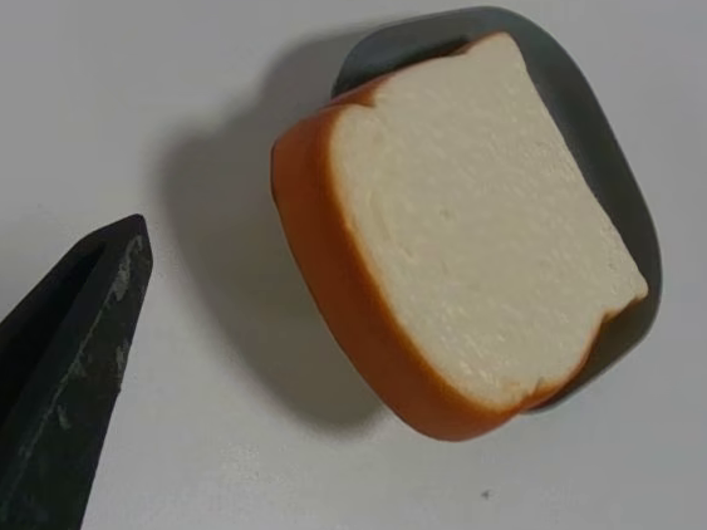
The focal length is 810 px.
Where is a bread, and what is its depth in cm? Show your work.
Position in the image: (460, 254)
Edges: (367, 85), (541, 403)
Size in pixels = √((541 - 367)² + (403 - 85)²) = 362 px
True size ≈ 9.7 cm
Distance from the camera = focal length × true size / size in pixels = 810 × 9.7 / 362 = 21.7 cm
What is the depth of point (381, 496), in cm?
23.4
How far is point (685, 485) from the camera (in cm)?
31.4
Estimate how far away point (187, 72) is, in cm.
24.0
